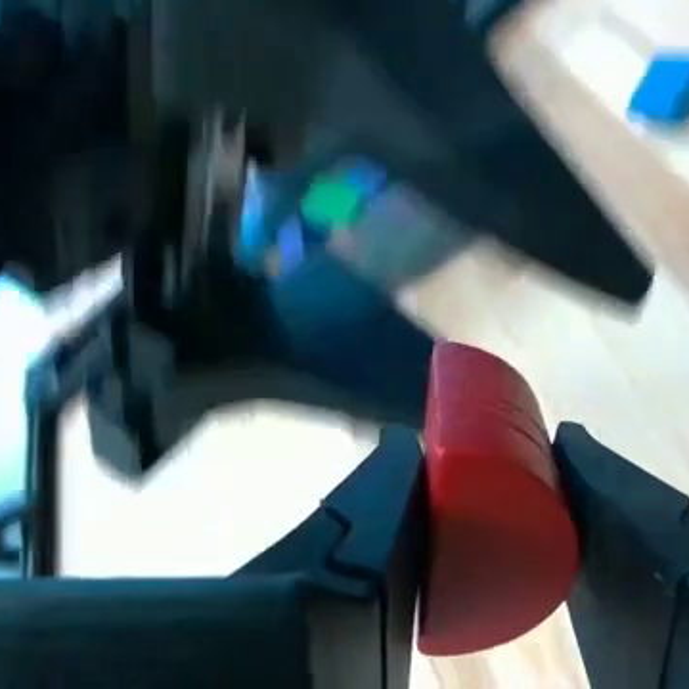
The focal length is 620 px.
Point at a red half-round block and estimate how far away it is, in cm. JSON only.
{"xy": [504, 542], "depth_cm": 8.1}
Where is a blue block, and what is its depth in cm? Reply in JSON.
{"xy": [666, 98], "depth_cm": 35.7}
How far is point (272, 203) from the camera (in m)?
0.513
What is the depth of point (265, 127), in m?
0.093
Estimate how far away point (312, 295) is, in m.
0.153
